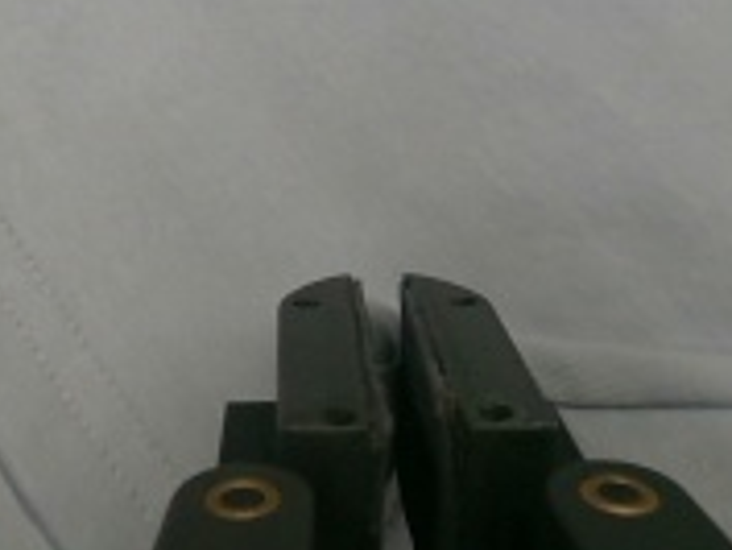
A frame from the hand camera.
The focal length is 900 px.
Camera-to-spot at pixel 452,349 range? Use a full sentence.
The spot at pixel 452,349 lies at roughly 8.6 cm from the camera.
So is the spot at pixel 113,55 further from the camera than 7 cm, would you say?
Yep.
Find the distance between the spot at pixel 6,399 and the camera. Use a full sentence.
Looking through the camera, the spot at pixel 6,399 is about 11.9 cm away.
